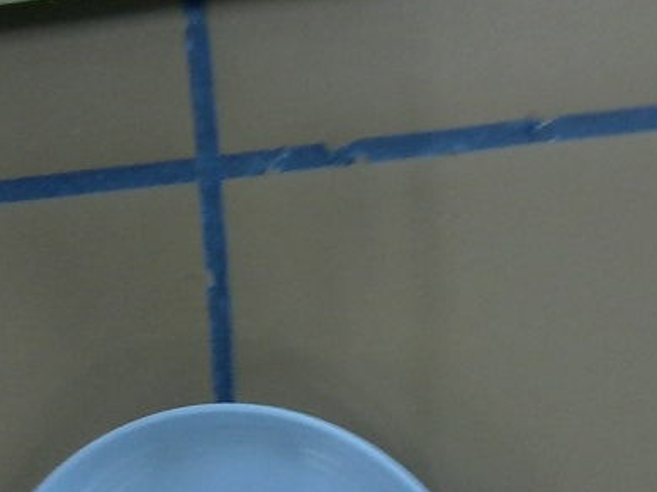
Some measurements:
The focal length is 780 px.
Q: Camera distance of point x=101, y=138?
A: About 32.3 cm
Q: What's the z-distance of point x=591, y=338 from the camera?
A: About 30.2 cm
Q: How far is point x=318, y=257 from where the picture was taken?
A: About 31.2 cm
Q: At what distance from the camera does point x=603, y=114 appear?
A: About 30.5 cm
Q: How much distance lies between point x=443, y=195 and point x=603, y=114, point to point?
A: About 6.8 cm
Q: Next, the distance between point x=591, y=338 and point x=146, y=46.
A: About 21.1 cm
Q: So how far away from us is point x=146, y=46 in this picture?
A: About 32.2 cm
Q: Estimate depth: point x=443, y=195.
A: About 30.9 cm
